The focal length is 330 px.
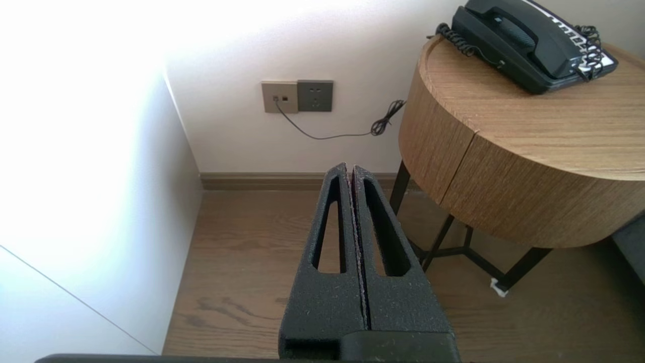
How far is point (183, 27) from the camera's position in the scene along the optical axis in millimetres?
692

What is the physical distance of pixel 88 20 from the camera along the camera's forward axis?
0.515 m

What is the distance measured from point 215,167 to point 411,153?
68.3 cm

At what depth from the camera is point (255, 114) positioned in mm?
870

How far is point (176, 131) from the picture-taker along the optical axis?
2.801 ft

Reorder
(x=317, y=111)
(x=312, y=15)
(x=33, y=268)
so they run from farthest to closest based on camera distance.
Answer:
(x=317, y=111), (x=312, y=15), (x=33, y=268)

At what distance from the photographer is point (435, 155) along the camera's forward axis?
48.9 cm

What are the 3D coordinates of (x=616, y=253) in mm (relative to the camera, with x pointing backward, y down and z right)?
(-954, 200, 869)

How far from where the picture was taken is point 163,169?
0.786 metres

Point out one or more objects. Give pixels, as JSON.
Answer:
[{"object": "thin cord", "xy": [328, 135]}]

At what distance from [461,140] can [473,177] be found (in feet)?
0.173

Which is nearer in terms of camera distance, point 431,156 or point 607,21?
point 431,156

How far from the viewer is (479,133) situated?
0.405 m

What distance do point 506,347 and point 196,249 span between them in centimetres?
86.2

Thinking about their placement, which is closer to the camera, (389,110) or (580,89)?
(580,89)

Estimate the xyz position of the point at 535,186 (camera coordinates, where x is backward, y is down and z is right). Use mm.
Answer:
(-396, 1, 260)

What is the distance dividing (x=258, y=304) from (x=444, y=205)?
0.567 meters

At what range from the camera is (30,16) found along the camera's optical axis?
1.353 ft
